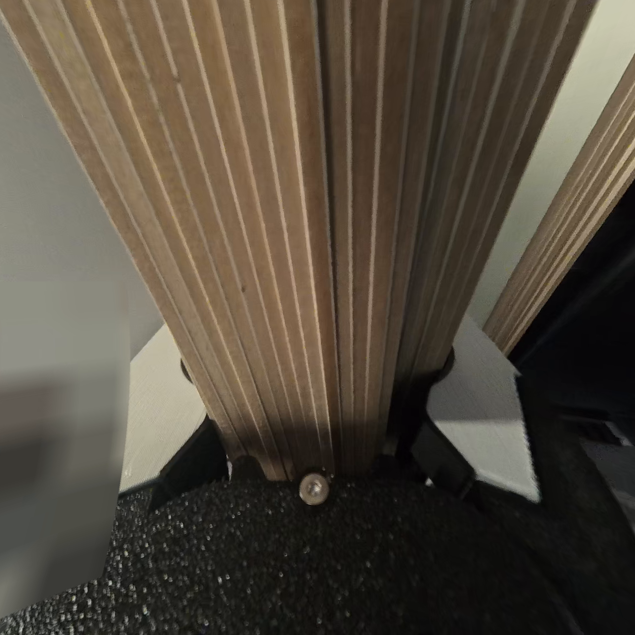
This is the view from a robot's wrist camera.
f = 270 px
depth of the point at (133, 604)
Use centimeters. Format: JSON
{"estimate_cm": 3.8}
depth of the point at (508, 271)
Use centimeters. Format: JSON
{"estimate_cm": 18.1}
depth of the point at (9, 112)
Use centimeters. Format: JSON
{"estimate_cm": 30.5}
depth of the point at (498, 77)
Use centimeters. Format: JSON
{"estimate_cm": 3.8}
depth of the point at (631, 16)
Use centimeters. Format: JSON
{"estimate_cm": 11.7}
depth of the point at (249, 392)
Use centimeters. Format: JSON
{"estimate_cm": 6.6}
